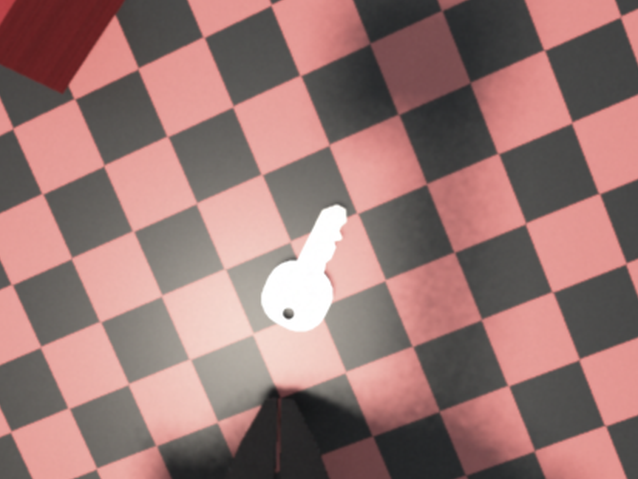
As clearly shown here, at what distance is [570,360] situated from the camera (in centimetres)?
13.4

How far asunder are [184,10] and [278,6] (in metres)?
0.027

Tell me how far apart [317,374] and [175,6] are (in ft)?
0.369

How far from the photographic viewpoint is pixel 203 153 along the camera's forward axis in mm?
132

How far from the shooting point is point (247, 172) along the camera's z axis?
13.2 cm

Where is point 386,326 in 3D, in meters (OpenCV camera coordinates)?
(0.019, 0.025, 0.133)

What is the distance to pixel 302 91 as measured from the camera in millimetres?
131

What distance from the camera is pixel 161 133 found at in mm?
131

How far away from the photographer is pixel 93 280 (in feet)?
0.437

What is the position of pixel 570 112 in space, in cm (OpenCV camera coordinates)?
(6.7, -3.4, 13.1)

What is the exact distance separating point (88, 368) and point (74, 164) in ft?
0.201

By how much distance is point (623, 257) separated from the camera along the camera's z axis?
132mm

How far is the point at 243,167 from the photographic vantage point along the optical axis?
132 mm
